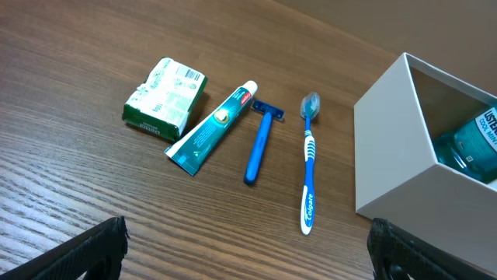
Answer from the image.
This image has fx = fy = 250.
Q: From the camera's perspective, if the gripper moves sideways to knock the mouthwash bottle at x=464, y=147 aside, is the gripper side farthest from the mouthwash bottle at x=464, y=147 its right or left?
A: left
Q: Is the gripper's horizontal pixel coordinate larger or smaller than the mouthwash bottle at x=464, y=147's, when x is measured from the right edge of the camera image?
A: larger
